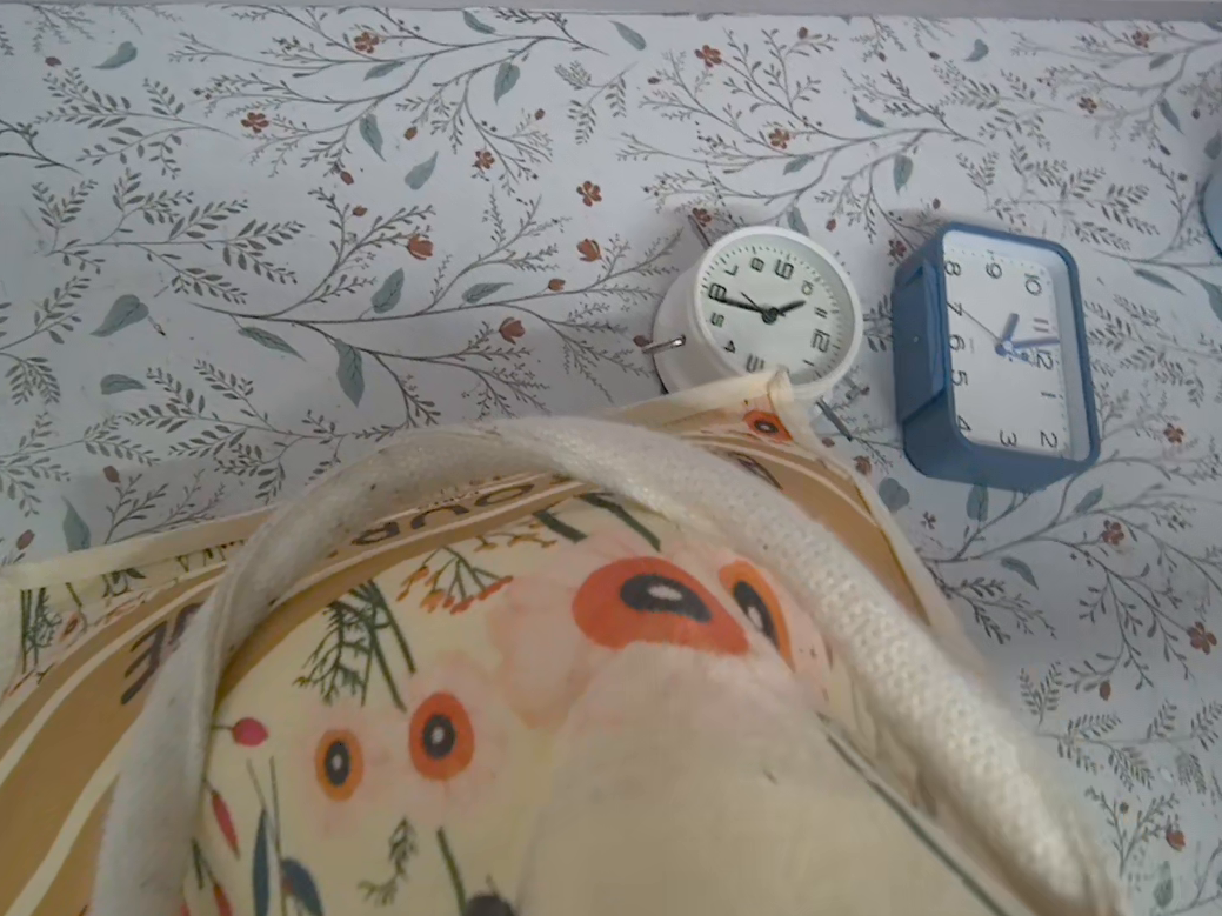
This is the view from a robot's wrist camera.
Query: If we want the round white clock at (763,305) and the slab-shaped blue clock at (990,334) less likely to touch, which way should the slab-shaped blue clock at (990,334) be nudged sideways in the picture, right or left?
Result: Right.
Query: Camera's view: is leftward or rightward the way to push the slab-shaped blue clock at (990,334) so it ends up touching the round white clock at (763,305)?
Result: Leftward.
